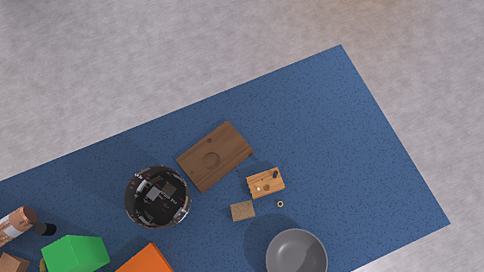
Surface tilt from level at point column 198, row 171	1 deg
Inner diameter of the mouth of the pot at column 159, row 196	131 millimetres
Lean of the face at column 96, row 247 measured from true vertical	0 deg
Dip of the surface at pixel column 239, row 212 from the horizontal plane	36 deg
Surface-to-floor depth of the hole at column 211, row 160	8 millimetres
